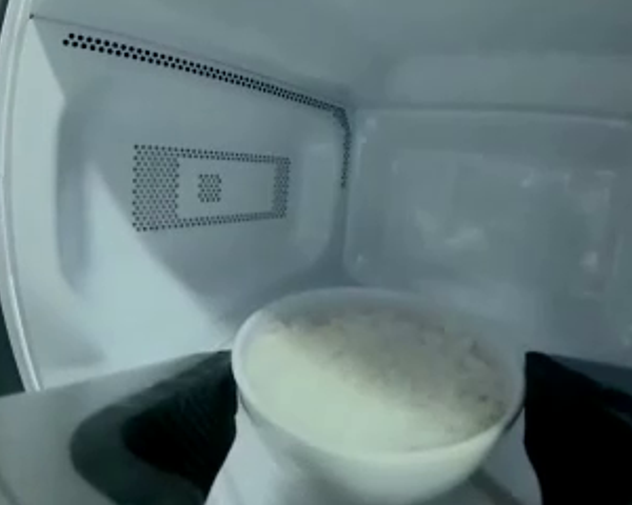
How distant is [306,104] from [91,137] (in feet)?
0.527

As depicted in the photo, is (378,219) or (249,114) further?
(378,219)

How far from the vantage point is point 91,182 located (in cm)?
16.0

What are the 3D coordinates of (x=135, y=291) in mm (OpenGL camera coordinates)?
(-115, -26, -198)

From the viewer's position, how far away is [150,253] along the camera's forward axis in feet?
0.671

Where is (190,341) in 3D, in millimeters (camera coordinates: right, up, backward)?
(-92, -66, -231)

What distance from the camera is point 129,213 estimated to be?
188 millimetres

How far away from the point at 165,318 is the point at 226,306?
0.048 metres

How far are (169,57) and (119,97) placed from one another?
3.6 centimetres

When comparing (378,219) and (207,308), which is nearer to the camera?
(207,308)

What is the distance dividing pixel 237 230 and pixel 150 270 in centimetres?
7.1

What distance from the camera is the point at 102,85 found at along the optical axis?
139mm

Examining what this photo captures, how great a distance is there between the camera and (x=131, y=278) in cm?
19.5

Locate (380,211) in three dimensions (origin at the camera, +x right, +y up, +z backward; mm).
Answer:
(60, 38, -291)

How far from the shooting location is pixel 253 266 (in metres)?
0.267

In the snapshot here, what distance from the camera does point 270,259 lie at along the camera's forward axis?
10.88 inches

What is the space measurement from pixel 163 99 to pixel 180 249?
9.9 centimetres

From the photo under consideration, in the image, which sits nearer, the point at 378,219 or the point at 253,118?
the point at 253,118

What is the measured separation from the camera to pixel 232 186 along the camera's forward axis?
0.236 m

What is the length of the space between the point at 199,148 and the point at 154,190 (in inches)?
1.58

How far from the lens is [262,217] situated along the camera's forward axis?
0.262 meters
